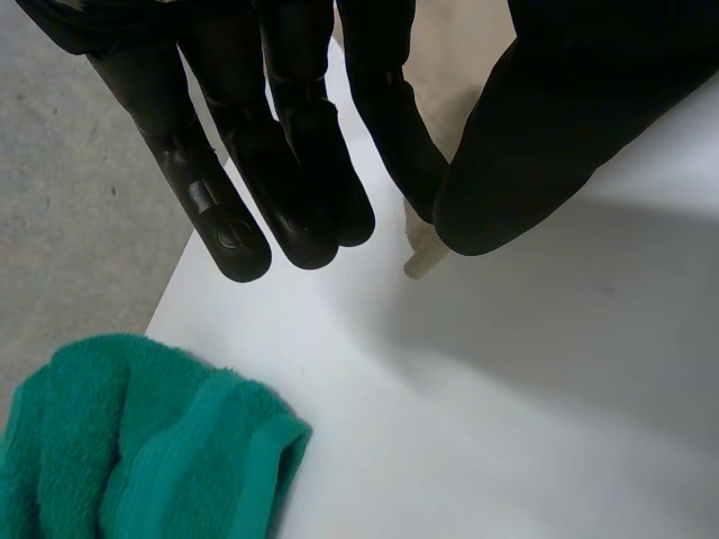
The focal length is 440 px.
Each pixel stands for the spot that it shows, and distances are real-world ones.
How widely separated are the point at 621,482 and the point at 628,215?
7.9 centimetres

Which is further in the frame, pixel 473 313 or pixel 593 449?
pixel 473 313

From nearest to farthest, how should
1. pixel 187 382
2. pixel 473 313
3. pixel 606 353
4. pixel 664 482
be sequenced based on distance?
pixel 664 482 → pixel 606 353 → pixel 473 313 → pixel 187 382

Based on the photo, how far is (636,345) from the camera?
0.12 m

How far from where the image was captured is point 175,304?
49.3 centimetres

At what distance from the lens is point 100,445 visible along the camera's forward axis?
0.876ft

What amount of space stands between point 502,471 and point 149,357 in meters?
0.26

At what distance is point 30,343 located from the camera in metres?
0.50

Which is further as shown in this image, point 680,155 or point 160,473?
point 160,473

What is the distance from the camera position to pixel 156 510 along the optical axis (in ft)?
0.75

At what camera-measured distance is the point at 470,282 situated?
0.18 m

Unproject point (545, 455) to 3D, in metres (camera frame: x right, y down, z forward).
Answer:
(0.055, 0.054, 0.131)

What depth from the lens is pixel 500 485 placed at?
0.14 metres

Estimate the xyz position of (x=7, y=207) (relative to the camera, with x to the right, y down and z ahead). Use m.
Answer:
(-0.375, -0.070, 0.464)

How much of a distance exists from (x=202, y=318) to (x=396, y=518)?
29.2cm

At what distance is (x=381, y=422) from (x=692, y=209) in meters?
0.13

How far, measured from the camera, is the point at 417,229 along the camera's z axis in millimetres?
216

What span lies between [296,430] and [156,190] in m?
0.43

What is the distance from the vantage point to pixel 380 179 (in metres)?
0.26

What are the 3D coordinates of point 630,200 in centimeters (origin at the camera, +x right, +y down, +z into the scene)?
(8.6, -2.3, 14.0)

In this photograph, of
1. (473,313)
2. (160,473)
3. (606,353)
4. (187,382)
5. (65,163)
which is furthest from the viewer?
(65,163)

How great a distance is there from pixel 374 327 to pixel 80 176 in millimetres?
447
